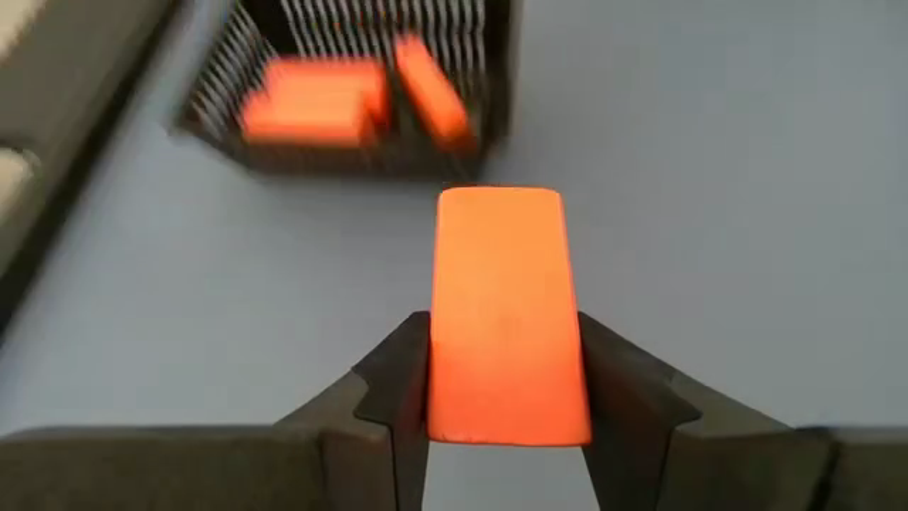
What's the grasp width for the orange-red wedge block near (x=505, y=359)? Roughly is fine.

3 centimeters.

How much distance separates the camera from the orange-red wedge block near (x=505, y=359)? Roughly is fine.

9 centimeters.

